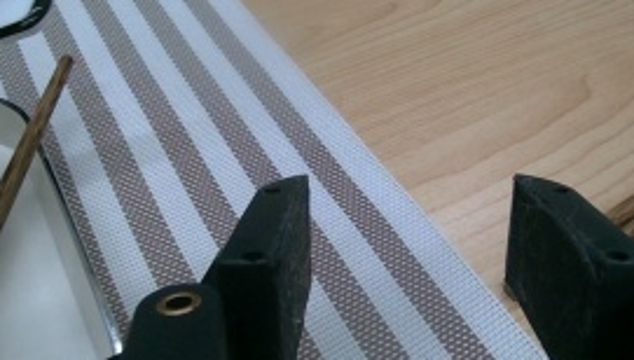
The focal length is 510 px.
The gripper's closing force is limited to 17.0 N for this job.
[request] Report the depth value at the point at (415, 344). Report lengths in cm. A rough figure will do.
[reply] 15
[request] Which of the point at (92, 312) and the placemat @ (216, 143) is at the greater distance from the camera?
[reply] placemat @ (216, 143)
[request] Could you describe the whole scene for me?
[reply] Two dark gripper jaws reach in over a light wood-grain surface partly covered by a woven mat with white and grayish-brown stripes. On the left, a thin brown stick rests over the edge of a white, dark-rimmed container. Another dark-rimmed item peeks in at the top left corner.
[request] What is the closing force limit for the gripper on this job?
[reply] The closing force limit is 17.0 N.
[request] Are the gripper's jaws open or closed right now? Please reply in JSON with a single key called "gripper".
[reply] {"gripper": "open"}
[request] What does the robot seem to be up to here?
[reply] It seems to be working at a table, though the exact task isn't clear from this view.
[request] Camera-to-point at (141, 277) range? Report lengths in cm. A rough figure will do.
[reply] 17
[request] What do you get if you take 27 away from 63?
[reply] Taking 27 away from 63 leaves 36.
